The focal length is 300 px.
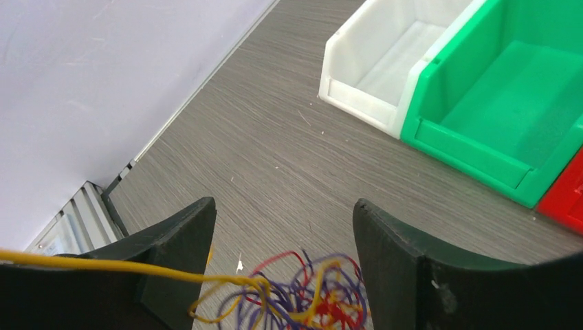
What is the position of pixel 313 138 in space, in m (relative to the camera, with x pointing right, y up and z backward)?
(0.033, 0.039, -0.380)

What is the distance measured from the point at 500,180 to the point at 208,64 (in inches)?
23.22

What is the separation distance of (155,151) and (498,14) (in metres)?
0.51

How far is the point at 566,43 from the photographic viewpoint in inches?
11.05

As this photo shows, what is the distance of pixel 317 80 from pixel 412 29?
140 mm

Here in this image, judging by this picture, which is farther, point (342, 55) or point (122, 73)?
point (122, 73)

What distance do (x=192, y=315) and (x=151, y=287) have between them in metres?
0.04

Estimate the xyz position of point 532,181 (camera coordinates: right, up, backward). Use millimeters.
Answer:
(178, -9, -214)

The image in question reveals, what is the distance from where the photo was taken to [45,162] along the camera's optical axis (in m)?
0.53

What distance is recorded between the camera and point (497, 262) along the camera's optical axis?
0.230ft

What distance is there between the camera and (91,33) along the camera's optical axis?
488mm

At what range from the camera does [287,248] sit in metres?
0.32

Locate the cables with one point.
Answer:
(302, 288)

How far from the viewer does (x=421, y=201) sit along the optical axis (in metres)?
0.28

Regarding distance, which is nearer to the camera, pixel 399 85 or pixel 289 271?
pixel 289 271

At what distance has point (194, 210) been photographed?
122 mm

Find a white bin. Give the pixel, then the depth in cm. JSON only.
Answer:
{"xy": [385, 61], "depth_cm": 38.4}

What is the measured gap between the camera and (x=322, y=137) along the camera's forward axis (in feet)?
1.23

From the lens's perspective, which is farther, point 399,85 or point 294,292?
point 399,85

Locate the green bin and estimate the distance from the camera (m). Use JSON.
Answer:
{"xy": [509, 103], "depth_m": 0.288}
